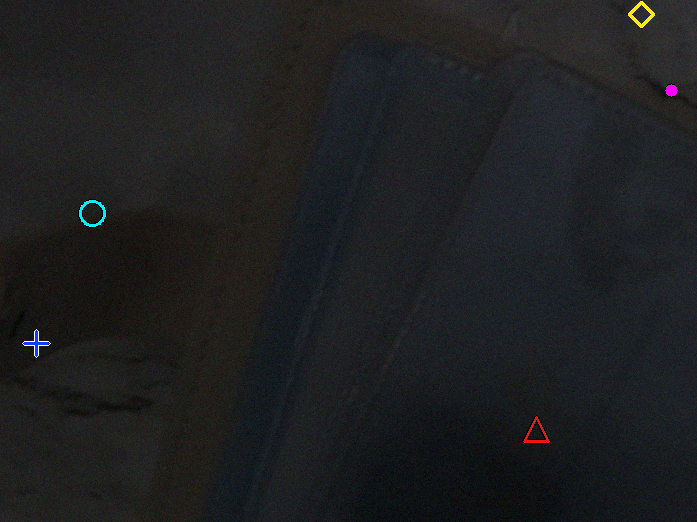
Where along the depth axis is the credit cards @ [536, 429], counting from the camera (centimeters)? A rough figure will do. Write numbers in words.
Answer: Sixteen centimetres.
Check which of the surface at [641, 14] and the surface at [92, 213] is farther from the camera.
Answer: The surface at [92, 213].
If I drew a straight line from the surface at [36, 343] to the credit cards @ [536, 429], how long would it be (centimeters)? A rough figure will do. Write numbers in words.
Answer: Seven centimetres.
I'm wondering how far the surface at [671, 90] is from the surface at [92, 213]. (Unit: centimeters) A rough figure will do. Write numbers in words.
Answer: Nine centimetres.
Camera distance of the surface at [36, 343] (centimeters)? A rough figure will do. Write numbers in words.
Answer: Fifteen centimetres.
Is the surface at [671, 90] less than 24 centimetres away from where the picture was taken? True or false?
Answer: True.
